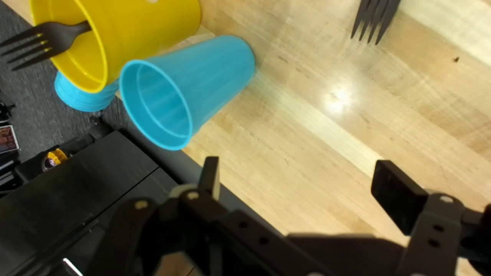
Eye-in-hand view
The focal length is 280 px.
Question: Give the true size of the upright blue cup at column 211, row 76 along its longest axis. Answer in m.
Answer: I'd guess 0.119 m.

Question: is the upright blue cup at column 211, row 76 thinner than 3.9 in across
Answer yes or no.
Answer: Yes

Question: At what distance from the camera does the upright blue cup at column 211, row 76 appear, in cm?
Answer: Estimated at 22.2 cm.

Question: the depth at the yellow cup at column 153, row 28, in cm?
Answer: I'd say 23.9 cm.

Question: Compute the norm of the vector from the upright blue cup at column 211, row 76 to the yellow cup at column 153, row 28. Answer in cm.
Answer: ~7.0 cm

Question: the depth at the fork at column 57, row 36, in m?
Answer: 0.237 m.

